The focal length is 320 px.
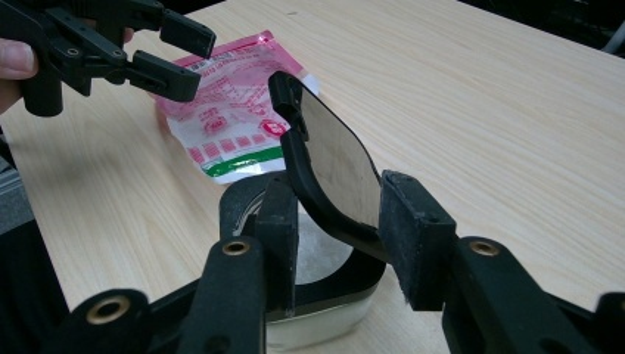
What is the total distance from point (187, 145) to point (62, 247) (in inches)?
4.71

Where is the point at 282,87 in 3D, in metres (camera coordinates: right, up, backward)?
(-0.012, 0.035, -0.127)

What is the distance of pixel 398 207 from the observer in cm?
8.5

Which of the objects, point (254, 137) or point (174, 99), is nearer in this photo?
point (174, 99)

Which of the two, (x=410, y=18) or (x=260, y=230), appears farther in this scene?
(x=410, y=18)

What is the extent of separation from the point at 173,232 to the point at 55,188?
12.4 cm

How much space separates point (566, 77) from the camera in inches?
14.43

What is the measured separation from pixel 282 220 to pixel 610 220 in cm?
29.4

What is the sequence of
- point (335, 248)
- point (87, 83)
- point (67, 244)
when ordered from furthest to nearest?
1. point (67, 244)
2. point (87, 83)
3. point (335, 248)

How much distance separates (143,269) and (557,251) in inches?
11.79

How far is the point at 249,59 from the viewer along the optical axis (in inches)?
13.49

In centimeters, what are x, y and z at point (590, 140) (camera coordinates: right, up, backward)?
(26.4, 3.4, -30.1)

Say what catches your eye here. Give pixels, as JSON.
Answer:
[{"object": "clear jar", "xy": [243, 202]}]

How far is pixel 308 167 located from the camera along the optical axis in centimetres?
9.5

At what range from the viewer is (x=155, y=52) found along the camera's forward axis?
415 mm

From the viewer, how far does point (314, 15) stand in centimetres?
47.2

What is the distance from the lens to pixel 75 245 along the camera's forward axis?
241mm

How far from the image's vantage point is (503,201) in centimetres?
25.9
